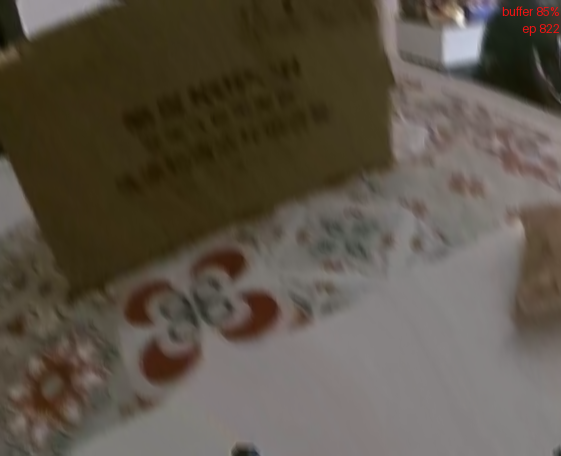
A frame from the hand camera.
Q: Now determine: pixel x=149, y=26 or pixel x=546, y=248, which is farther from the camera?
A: pixel x=149, y=26
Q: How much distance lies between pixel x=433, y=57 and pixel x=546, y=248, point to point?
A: 2.326 m
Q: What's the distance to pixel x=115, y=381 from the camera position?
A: 0.230 m
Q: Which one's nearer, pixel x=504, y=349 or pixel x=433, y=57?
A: pixel x=504, y=349
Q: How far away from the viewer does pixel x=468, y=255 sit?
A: 0.245 m
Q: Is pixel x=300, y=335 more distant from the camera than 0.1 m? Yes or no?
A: yes
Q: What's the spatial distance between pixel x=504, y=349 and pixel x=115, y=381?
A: 0.185 m
